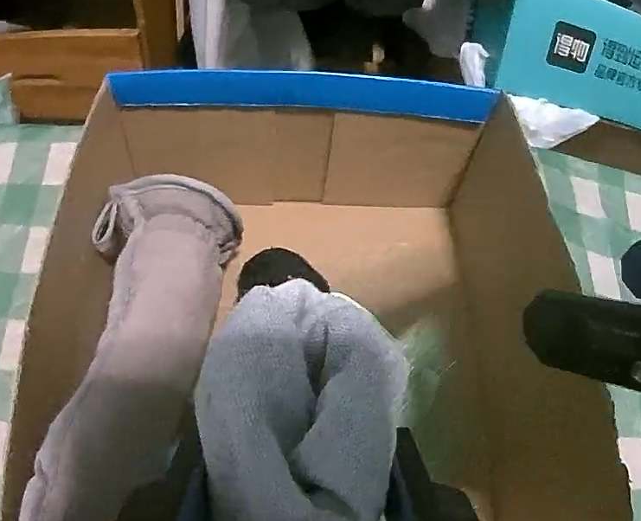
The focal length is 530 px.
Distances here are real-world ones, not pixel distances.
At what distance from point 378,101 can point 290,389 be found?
0.210 m

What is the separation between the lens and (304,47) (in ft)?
2.610

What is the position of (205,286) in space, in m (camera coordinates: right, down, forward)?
(-0.052, 0.011, 0.236)

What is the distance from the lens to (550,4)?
0.463 m

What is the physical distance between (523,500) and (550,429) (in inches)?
1.71

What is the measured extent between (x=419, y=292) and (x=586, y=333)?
0.739 feet

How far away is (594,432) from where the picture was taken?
18.6cm

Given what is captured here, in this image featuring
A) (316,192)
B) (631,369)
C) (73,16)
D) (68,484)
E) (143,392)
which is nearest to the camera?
(631,369)

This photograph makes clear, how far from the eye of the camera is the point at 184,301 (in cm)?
22.4

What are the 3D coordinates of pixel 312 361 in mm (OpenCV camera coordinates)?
(-2, 23, 120)

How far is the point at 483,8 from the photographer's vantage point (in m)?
0.541

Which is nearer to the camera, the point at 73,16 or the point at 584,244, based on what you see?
the point at 584,244

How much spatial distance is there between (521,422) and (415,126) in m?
0.174

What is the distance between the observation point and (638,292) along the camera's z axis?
150 mm

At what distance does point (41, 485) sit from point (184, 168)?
0.221 meters

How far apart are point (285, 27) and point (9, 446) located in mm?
738

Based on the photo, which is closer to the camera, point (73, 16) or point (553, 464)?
point (553, 464)

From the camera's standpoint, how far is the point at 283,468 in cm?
10.2

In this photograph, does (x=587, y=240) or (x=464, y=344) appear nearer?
(x=464, y=344)

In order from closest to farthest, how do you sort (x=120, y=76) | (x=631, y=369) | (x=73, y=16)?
(x=631, y=369) → (x=120, y=76) → (x=73, y=16)

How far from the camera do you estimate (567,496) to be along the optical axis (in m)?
0.197

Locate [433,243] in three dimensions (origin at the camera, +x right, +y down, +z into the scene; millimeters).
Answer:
(77, -12, 353)

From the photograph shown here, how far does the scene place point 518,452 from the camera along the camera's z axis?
24.6 centimetres
